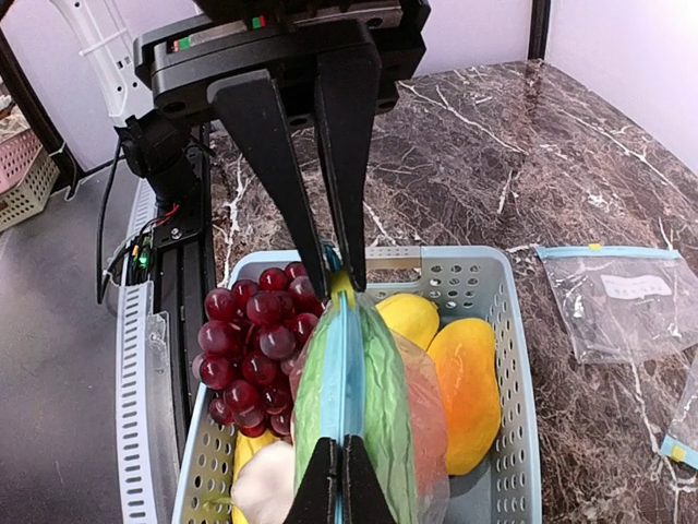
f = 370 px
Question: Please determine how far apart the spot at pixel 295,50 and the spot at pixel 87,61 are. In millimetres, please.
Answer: 623 mm

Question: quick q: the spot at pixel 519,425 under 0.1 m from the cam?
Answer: No

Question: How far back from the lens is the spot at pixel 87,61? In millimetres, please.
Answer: 472 mm

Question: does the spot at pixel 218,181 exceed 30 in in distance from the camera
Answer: No

